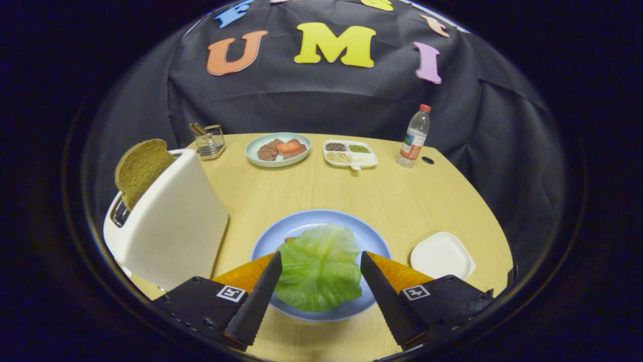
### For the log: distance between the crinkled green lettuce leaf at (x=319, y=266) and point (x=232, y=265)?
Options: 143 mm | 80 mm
143 mm

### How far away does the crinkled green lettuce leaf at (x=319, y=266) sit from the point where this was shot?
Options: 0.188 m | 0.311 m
0.188 m

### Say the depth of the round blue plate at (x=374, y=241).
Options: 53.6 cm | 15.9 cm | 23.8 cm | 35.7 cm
23.8 cm

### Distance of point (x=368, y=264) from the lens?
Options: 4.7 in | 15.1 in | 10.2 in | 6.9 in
4.7 in

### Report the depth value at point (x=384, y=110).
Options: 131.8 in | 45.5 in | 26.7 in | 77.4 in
26.7 in

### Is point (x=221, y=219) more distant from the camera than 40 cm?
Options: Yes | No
No

